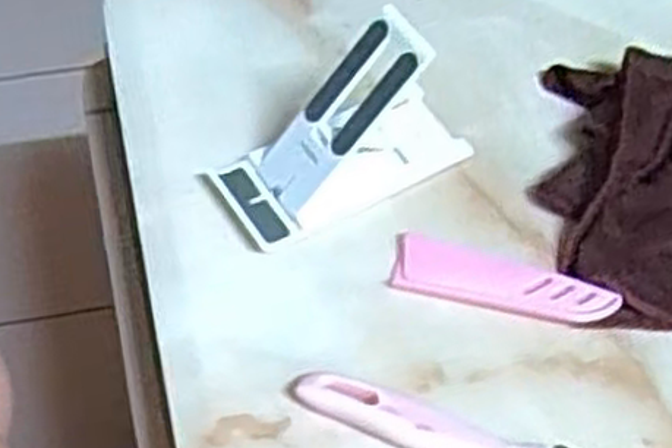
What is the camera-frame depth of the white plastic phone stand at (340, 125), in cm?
46.9
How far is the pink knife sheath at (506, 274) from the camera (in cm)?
46.8
